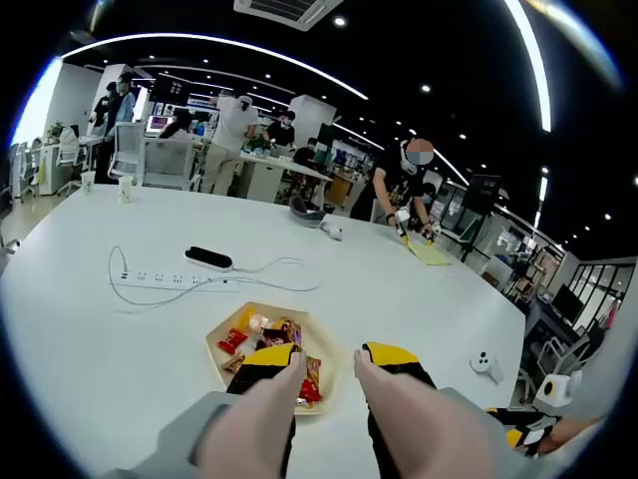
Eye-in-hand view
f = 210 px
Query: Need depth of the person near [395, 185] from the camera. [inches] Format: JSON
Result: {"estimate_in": 54.9}
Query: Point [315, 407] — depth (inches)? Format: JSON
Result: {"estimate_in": 8.7}
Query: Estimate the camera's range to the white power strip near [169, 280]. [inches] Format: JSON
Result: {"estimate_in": 13.0}
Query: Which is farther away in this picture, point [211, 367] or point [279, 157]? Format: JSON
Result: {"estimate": "point [279, 157]"}
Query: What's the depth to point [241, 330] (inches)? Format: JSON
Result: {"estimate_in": 11.9}
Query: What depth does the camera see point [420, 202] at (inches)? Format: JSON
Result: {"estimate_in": 57.3}
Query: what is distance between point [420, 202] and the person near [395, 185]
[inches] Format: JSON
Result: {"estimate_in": 9.8}
